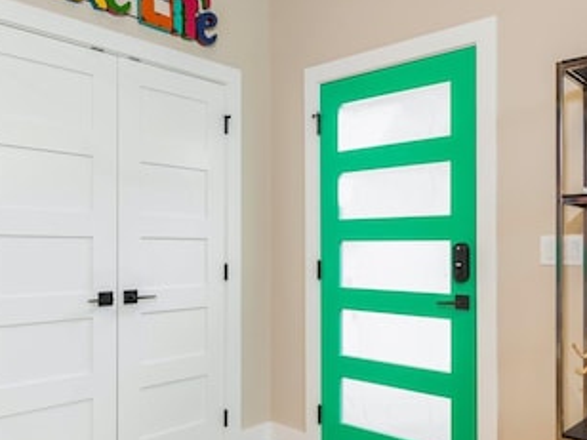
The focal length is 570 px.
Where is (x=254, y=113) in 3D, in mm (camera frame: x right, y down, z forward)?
(-216, -622, 3453)

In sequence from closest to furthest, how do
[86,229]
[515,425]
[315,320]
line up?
1. [515,425]
2. [86,229]
3. [315,320]

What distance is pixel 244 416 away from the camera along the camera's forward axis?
3.33 m

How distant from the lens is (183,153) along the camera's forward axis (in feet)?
10.2

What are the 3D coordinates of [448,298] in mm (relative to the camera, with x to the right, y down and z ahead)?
(724, 364, 2582)

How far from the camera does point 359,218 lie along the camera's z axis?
9.91 ft

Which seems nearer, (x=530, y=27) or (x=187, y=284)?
(x=530, y=27)

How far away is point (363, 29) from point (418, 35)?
37 centimetres

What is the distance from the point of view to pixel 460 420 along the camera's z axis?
2.51m

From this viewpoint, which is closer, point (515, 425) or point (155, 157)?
point (515, 425)

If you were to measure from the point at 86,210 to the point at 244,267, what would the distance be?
974mm

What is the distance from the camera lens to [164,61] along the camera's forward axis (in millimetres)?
3036

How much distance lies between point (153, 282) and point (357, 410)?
4.09 feet

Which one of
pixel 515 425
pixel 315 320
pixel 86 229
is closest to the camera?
pixel 515 425

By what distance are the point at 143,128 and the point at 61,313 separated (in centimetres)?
96

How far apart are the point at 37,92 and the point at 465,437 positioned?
241 centimetres

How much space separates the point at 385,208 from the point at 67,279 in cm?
152

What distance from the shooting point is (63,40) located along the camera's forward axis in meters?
2.72

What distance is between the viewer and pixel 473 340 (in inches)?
97.4

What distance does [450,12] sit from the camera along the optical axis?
2625mm

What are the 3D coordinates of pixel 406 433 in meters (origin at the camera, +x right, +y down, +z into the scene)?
(0.56, 1.05, 2.73)

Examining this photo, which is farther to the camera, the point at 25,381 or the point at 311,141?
the point at 311,141

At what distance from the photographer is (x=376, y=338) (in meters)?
2.92
